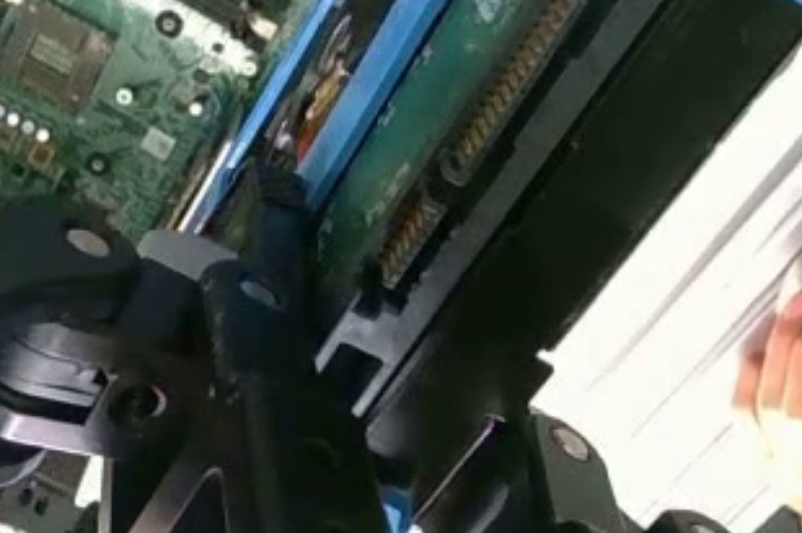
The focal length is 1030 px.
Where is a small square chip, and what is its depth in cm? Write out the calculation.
Position in the image: (58, 55)
Edge pixels: (12, 30), (99, 76)
Span in the image = sqrt((99 - 12)^2 + (76 - 30)^2) = 98 px
Actual span ≈ 4.2 cm
Distance from the camera = focal length * actual span / span in the image = 1030 * 4.2 / 98 = 44.1 cm
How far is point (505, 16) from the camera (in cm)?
11.5
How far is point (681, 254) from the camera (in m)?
0.498
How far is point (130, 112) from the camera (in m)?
0.461
